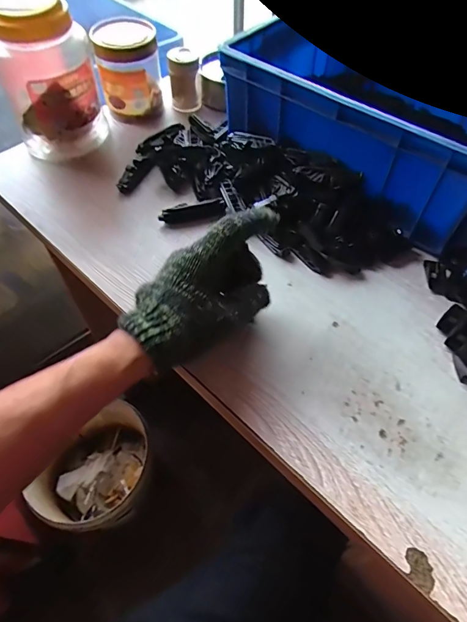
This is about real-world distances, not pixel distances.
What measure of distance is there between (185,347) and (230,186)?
0.874ft

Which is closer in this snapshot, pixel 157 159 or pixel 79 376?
pixel 79 376

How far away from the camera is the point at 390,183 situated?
1.431 feet

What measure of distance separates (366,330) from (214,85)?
459mm

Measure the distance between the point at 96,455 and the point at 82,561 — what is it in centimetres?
21.6

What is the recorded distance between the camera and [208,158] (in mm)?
529

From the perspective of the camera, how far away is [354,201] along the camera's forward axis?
0.452 m

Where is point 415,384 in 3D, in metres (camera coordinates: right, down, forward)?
(0.168, 0.068, 0.373)

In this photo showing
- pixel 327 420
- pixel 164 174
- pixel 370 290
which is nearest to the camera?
pixel 327 420

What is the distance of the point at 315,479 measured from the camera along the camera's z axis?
0.325 m

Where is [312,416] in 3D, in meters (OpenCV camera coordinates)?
(0.069, 0.093, 0.355)

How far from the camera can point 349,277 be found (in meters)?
0.440

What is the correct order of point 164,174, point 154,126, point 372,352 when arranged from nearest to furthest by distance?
1. point 372,352
2. point 164,174
3. point 154,126

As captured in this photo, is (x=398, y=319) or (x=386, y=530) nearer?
(x=386, y=530)

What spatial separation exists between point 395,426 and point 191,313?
203 millimetres

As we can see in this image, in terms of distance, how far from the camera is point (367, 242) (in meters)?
0.450

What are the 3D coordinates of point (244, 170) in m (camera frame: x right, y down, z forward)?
(0.013, -0.177, 0.508)

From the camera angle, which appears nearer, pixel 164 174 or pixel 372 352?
pixel 372 352

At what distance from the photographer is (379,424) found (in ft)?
1.150

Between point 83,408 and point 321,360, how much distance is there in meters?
0.215

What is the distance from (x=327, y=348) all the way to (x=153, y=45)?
0.475 meters

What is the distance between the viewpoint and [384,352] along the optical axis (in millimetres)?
390

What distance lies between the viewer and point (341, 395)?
0.365 metres
